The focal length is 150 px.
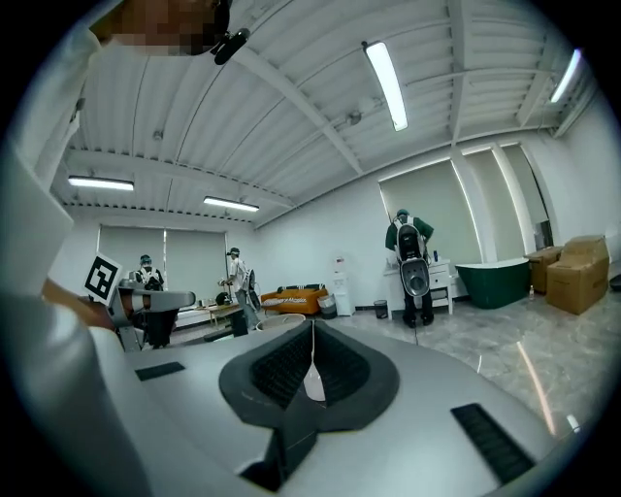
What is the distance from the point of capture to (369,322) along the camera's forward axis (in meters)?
2.222

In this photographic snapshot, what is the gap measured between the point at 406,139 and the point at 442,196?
1.245 m

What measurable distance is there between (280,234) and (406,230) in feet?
11.044

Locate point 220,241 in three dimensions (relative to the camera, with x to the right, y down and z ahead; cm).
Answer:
(-287.0, -25.0, 408.5)

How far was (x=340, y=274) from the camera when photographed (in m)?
2.875

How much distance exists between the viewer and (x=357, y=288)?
2.952 meters

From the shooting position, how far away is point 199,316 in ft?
9.856

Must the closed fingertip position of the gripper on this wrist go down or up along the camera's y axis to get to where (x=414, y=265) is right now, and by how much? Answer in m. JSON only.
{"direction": "down", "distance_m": 0.148}

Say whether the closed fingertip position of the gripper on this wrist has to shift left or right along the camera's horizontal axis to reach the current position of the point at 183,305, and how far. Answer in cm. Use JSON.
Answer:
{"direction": "left", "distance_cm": 21.2}

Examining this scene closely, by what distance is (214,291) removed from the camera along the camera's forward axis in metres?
3.724

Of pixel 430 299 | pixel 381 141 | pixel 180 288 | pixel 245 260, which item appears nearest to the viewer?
pixel 430 299

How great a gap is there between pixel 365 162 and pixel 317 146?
1.110 meters

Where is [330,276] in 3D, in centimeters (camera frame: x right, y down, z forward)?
(39.6, 62.5, 333.6)

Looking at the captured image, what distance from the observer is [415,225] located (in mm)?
1695

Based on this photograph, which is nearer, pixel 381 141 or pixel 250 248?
pixel 381 141

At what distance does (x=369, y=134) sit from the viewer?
1910 mm

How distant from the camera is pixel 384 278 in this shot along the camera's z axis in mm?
2186

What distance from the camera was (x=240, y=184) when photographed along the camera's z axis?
260.4cm

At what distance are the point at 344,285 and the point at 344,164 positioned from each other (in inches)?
95.54

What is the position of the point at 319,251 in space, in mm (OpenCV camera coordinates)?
(155, 64, 3500)

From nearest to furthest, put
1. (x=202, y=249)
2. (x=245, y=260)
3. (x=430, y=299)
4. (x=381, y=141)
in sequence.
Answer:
(x=430, y=299) → (x=381, y=141) → (x=202, y=249) → (x=245, y=260)

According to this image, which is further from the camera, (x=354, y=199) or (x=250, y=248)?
(x=250, y=248)

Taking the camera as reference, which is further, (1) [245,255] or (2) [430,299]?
(1) [245,255]

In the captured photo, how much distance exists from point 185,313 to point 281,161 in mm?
4168

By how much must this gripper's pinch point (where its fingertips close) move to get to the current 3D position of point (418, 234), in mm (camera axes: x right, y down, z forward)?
(1344, -242, 1509)

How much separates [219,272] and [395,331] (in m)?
4.546

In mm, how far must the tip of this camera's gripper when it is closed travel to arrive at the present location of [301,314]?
3236
